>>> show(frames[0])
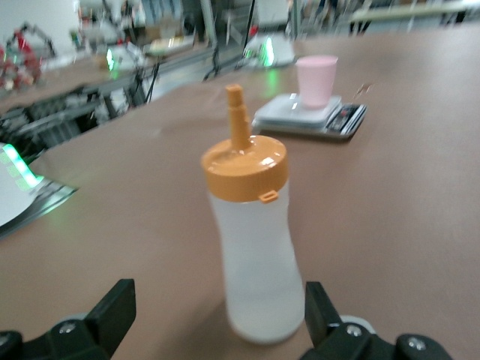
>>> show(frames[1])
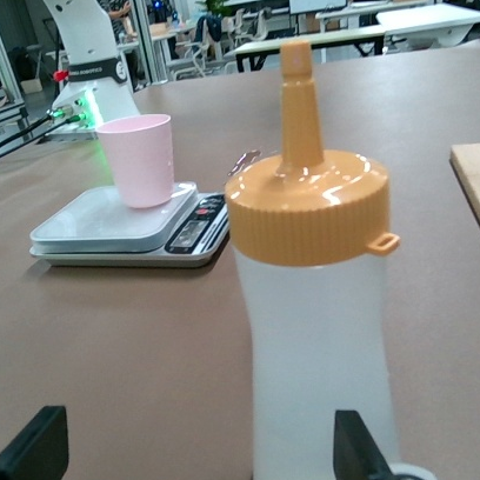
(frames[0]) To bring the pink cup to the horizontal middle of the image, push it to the left.
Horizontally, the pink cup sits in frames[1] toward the left.
